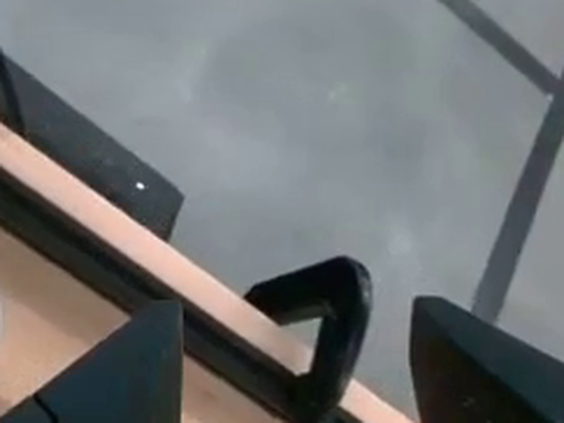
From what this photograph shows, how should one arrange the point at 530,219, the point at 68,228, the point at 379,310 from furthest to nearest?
the point at 530,219
the point at 379,310
the point at 68,228

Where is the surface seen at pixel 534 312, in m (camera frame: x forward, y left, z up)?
(1.717, -0.560, -0.225)

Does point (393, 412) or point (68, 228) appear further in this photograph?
point (393, 412)

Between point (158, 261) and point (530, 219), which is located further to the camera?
point (530, 219)

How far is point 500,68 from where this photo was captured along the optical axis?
6.190ft

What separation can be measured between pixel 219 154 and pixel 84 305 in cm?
107.2

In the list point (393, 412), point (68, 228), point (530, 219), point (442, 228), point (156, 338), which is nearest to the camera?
point (156, 338)

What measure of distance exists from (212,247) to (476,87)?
2.723 feet

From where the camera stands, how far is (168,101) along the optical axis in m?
1.414

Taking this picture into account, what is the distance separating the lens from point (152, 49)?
142.7cm

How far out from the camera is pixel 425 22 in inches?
71.02

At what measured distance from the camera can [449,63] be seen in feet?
5.917

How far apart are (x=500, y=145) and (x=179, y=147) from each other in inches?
32.23

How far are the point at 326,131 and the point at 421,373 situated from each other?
148.5 cm

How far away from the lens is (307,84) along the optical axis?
1.583 m

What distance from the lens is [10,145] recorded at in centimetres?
36.9

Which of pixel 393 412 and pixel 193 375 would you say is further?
pixel 393 412

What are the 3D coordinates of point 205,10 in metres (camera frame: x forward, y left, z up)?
(1.511, 0.158, 0.407)

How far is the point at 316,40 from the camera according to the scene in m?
1.627

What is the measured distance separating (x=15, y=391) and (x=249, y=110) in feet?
3.885

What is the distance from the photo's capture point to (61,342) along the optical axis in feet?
1.195

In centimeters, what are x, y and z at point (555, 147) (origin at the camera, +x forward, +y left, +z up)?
(190.5, -67.5, 15.9)

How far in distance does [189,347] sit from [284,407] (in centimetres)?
6.0
